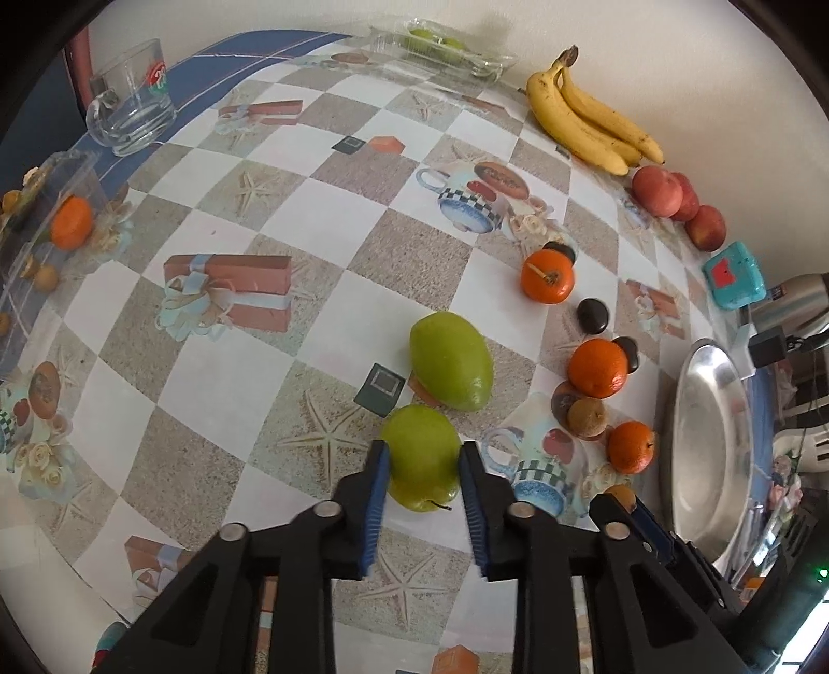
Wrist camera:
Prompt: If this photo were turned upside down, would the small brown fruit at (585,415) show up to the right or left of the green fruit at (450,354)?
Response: left

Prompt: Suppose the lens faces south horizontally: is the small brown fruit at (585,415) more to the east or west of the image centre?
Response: west

